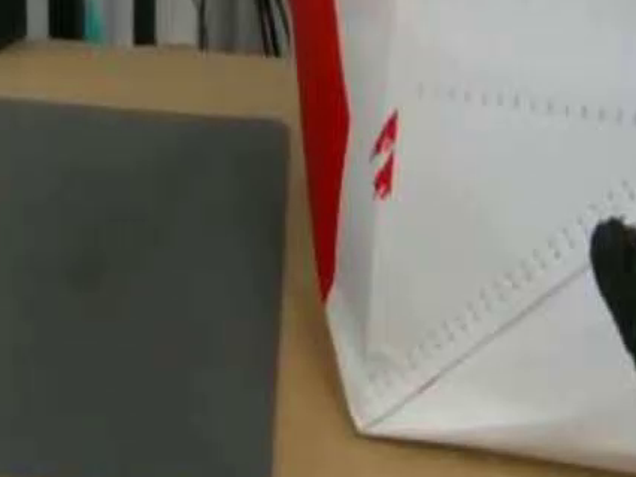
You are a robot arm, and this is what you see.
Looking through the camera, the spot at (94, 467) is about 10.4 inches away.
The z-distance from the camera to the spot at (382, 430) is 11.1 inches.
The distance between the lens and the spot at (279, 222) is 17.9 inches.
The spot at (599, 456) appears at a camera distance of 10.3 inches.
